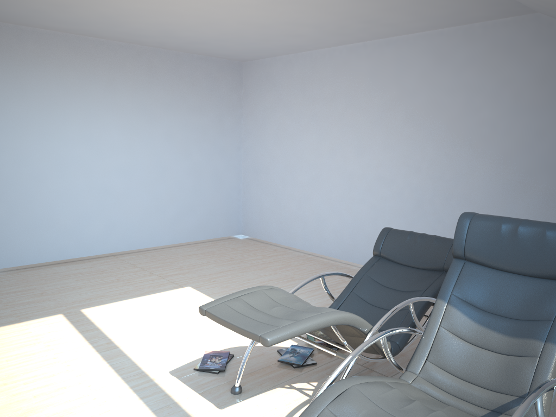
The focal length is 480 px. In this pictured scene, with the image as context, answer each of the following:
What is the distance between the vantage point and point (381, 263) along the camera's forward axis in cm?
389

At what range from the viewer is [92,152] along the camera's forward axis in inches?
254

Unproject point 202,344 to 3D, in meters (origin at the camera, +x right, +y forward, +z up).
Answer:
(-0.61, 3.91, -1.11)

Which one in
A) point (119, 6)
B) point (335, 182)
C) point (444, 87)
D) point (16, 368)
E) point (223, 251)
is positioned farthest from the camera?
point (223, 251)

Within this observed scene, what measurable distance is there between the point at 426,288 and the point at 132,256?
4598 millimetres

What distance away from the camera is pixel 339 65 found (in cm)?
648

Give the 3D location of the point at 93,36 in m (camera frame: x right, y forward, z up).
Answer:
(-2.39, 6.22, 2.22)

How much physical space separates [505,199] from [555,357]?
3.05 metres

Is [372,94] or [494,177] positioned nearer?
[494,177]

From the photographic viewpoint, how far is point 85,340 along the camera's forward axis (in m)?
3.93

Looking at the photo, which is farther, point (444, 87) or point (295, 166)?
point (295, 166)

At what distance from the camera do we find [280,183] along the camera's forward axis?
750 cm

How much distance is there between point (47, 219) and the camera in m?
6.15

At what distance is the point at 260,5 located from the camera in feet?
15.1

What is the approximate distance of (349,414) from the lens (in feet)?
6.65

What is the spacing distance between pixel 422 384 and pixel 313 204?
4615mm

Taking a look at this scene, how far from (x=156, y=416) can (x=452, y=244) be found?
2353mm

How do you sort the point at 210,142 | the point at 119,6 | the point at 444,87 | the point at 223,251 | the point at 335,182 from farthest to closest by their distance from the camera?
the point at 210,142, the point at 223,251, the point at 335,182, the point at 444,87, the point at 119,6

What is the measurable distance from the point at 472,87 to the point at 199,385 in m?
4.09

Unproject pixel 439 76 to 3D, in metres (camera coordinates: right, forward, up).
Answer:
(1.82, 5.43, 1.49)

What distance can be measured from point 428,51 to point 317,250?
10.1 feet

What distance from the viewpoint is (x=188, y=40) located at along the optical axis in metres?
6.32

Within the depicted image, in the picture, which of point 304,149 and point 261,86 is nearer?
point 304,149
